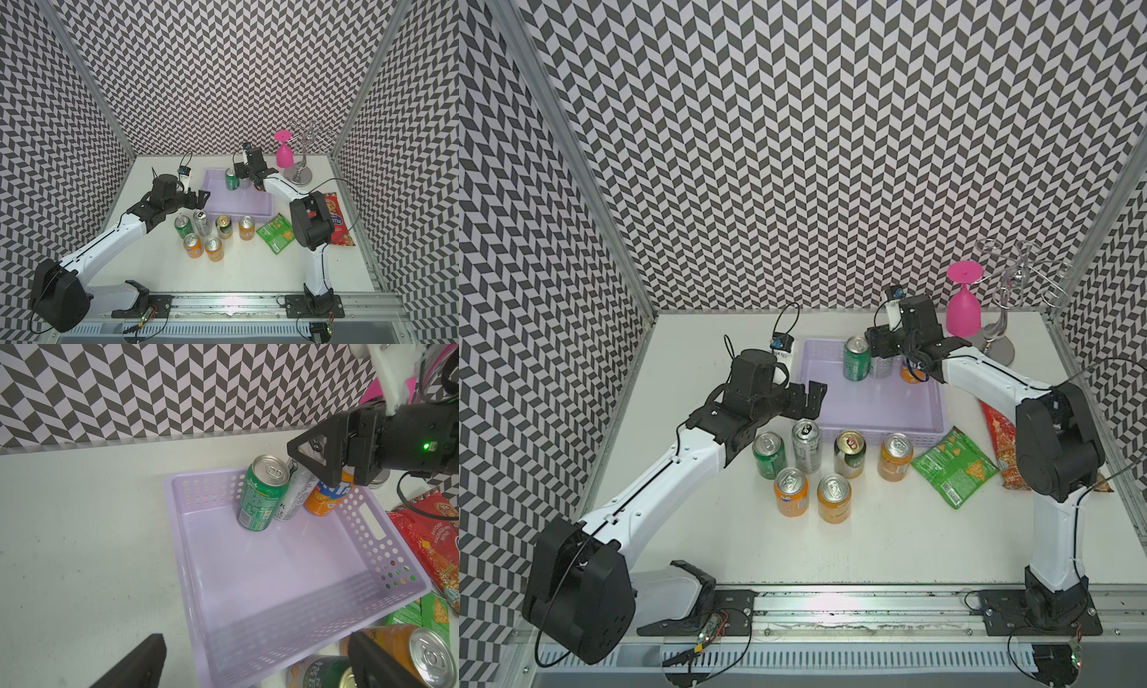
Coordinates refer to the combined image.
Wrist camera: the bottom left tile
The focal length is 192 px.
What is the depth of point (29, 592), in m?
0.245
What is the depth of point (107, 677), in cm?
6.6
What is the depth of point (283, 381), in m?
0.440
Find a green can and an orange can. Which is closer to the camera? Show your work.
Green can: pixel (263, 493), depth ≈ 26.8 cm
Orange can: pixel (328, 496), depth ≈ 34.8 cm
Comparison: 26.8 < 34.8
Answer: green can
